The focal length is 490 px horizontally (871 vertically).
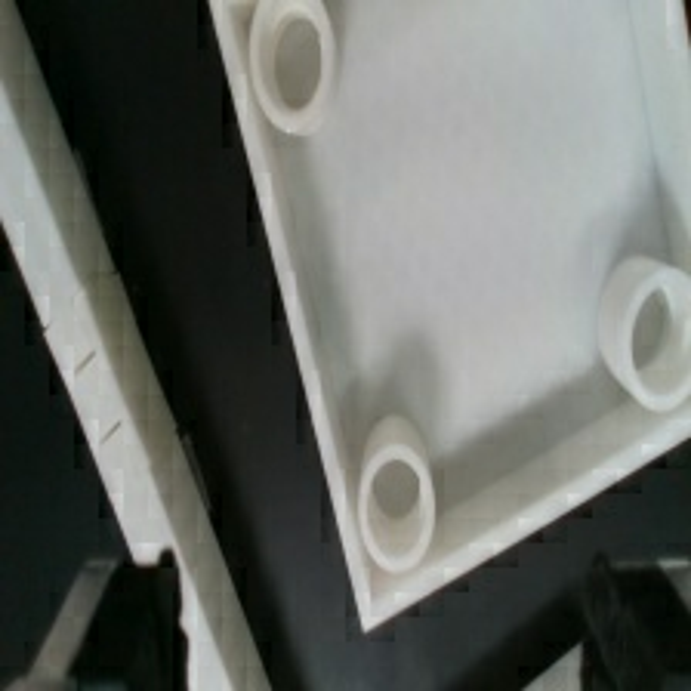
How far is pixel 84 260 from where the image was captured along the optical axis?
0.20 metres

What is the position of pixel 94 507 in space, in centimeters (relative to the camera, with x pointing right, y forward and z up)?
(-12.2, 23.3, -4.5)

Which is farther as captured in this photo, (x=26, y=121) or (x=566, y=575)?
(x=566, y=575)

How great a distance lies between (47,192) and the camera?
7.65 inches

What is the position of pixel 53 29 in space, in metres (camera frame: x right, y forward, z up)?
(-0.128, 0.211, 0.076)

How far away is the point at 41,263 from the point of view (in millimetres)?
195

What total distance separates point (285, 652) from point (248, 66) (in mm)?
155

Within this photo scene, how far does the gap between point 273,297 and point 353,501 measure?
0.06 m

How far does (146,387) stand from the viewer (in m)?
0.22

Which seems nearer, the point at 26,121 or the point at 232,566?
the point at 26,121

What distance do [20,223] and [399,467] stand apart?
0.547 ft

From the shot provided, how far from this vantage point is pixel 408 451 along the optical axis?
19.9 centimetres

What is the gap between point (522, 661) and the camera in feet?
0.77

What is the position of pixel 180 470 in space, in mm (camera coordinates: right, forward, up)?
(-78, 224, -34)

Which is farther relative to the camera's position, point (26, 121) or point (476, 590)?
point (476, 590)

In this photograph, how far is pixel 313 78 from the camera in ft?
0.68

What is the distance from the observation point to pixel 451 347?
0.22 m

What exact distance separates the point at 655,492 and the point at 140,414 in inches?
9.09

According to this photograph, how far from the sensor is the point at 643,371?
20.6 centimetres

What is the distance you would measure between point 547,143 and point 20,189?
21.4cm

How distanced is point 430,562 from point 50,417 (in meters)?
0.18
